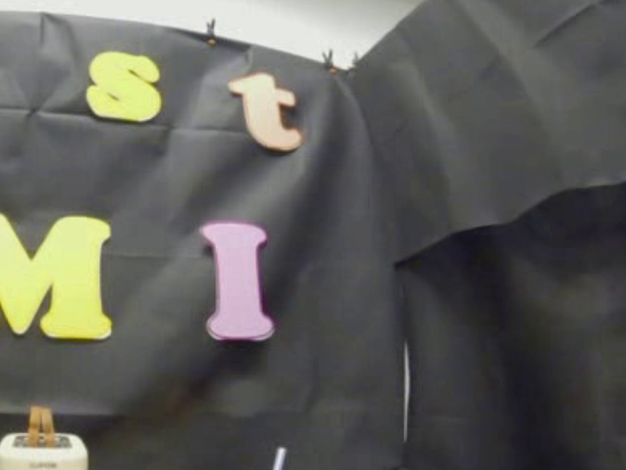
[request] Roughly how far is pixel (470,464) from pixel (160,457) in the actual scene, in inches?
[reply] About 27.2 in, straight-line.
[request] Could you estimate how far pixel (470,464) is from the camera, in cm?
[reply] 101.7 cm or so.
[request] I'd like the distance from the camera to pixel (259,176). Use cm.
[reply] Roughly 124.4 cm from the viewpoint.
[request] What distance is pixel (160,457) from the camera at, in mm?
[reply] I'd say 864 mm.
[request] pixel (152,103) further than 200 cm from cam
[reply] no
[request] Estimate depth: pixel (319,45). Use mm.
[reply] Maybe 1619 mm.
